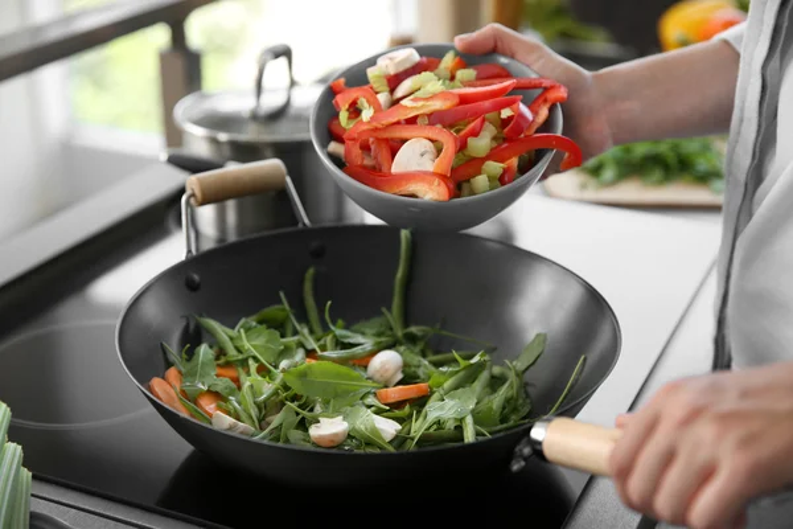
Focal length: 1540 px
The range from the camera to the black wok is 113.2 centimeters.
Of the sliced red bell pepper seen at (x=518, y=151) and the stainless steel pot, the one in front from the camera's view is the sliced red bell pepper.
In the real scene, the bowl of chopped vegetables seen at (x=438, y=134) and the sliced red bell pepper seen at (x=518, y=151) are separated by 5.6 centimeters, point to point.
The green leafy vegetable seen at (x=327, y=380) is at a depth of 95.4 centimeters.
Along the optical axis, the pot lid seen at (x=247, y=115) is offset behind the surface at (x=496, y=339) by 20.0 centimeters.
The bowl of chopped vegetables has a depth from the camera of 101.3 centimeters.
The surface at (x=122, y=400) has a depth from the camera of 103.5 centimeters.
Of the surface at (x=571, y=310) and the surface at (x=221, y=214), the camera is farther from the surface at (x=221, y=214).
